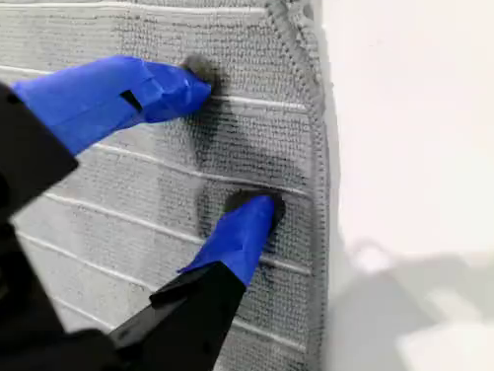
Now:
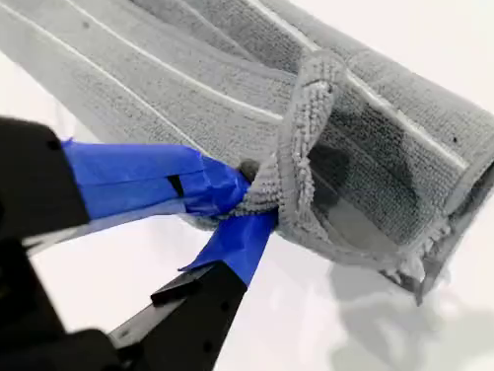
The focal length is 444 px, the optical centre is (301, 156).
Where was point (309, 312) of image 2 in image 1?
out of view
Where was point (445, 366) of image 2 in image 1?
out of view
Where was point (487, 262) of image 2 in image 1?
out of view
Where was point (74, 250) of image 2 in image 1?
out of view
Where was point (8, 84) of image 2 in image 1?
out of view
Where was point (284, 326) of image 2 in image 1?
out of view
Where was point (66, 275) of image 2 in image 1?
out of view
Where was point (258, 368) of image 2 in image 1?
out of view
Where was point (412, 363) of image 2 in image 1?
out of view
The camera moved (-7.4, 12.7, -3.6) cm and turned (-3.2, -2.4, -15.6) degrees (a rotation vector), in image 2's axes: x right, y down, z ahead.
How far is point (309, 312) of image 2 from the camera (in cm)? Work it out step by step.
Same point in image 1: out of view, so can't triangulate
Depth by eye ≈ 22.9 cm
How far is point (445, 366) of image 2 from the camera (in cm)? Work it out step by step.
Same point in image 1: out of view, so can't triangulate
Depth by eye ≈ 19.4 cm
